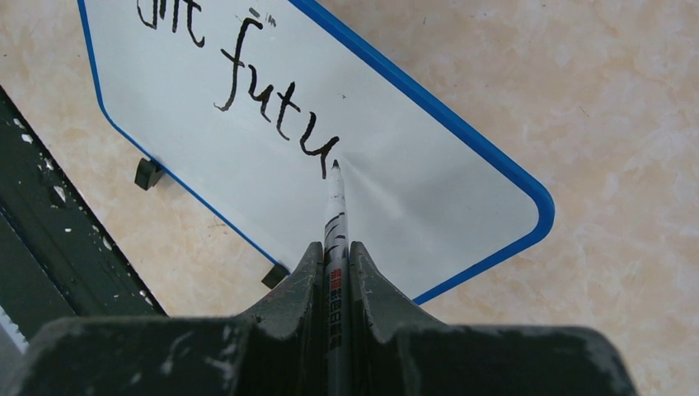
1. Guess how far the surface at (39, 306) is from the lens. Roughly is fine.
33 cm.
2. Let me know the depth of the surface at (293, 278). Roughly is fine.
10 cm.
3. What distance is the surface at (30, 256) from the camera at? Roughly is fine.
33 cm.
4. Please estimate how far the surface at (321, 22) lies from the surface at (500, 200). Roughly is fine.
11 cm.
5. Where along the depth axis is the surface at (393, 341), counting from the camera? Roughly is fine.
3 cm.
